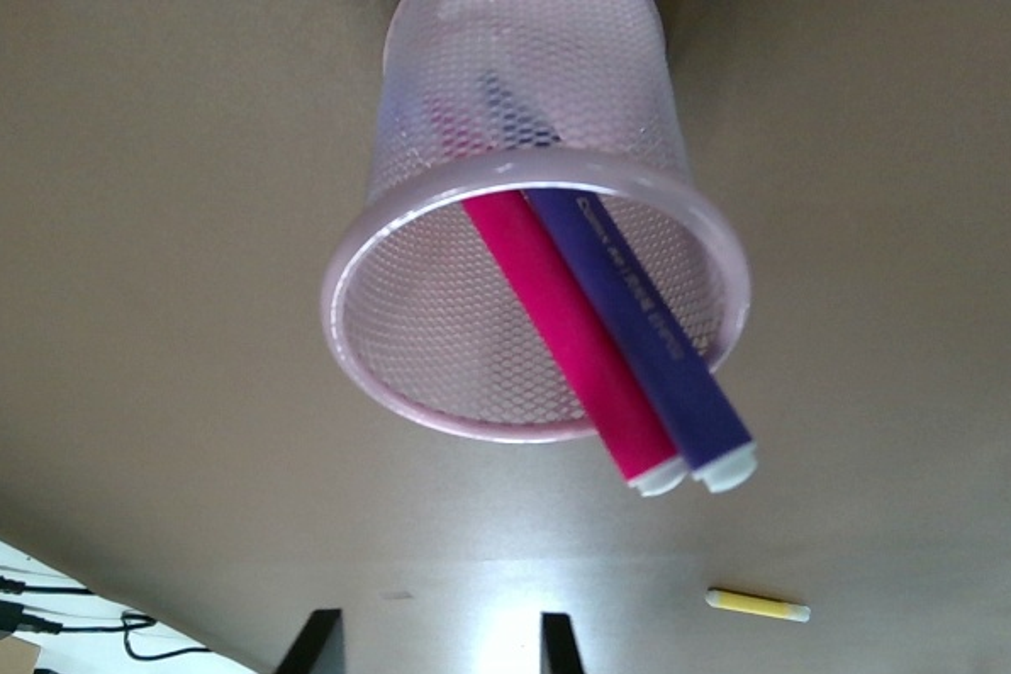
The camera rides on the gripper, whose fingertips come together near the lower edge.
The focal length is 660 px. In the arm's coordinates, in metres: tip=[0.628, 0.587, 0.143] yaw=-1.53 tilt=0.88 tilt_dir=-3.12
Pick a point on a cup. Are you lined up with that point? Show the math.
Cup: pixel (435, 320)
Where the gripper would land if lowered vertically: (465, 240)
Gap right in the picture ≈ -0.004 m
Gap up in the picture ≈ 0.038 m, after correcting for the viewing angle (in raw pixels, the point is below the landing spot)
Picture right, in the arm's axes = (cos(yaw), sin(yaw)) = (cos(-1.53), sin(-1.53)) = (0.041, -0.999)
Picture up, in the arm's axes = (-sin(yaw), cos(yaw)) = (0.999, 0.041)
Move = gap right * picture right + gap up * picture up = -0.004 * (0.041, -0.999) + 0.038 * (0.999, 0.041) = (0.038, 0.006) m
Target = tip + move = (0.628, 0.587) + (0.038, 0.006) = (0.666, 0.593) m
Length of the move = sqrt(0.038^2 + 0.006^2) = 0.038 m
Lined up (within 0.02 m)? 0.038 >= 0.02, so no
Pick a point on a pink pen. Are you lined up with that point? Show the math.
Pink pen: pixel (567, 343)
Where the gripper would land if lowered vertically: (465, 240)
Gap right in the picture ≈ 0.026 m
Gap up in the picture ≈ 0.065 m, after correcting for the viewing angle (in raw pixels, the point is below the landing spot)
Picture right, in the arm's axes = (cos(yaw), sin(yaw)) = (cos(-1.53), sin(-1.53)) = (0.041, -0.999)
Picture up, in the arm's axes = (-sin(yaw), cos(yaw)) = (0.999, 0.041)
Move = gap right * picture right + gap up * picture up = 0.026 * (0.041, -0.999) + 0.065 * (0.999, 0.041) = (0.066, -0.023) m
Target = tip + move = (0.628, 0.587) + (0.066, -0.023) = (0.694, 0.564) m
Length of the move = sqrt(0.066^2 + (-0.023)^2) = 0.070 m
Lined up (within 0.02 m)? 0.070 >= 0.02, so no
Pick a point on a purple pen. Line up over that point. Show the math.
Purple pen: pixel (642, 340)
Where the gripper would land if lowered vertically: (465, 240)
Gap right in the picture ≈ 0.040 m
Gap up in the picture ≈ 0.069 m, after correcting for the viewing angle (in raw pixels, the point is below the landing spot)
Picture right, in the arm's axes = (cos(yaw), sin(yaw)) = (cos(-1.53), sin(-1.53)) = (0.041, -0.999)
Picture up, in the arm's axes = (-sin(yaw), cos(yaw)) = (0.999, 0.041)
Move = gap right * picture right + gap up * picture up = 0.040 * (0.041, -0.999) + 0.069 * (0.999, 0.041) = (0.071, -0.037) m
Target = tip + move = (0.628, 0.587) + (0.071, -0.037) = (0.699, 0.550) m
Length of the move = sqrt(0.071^2 + (-0.037)^2) = 0.080 m
Lined up already (within 0.02 m)? 0.080 >= 0.02, so no
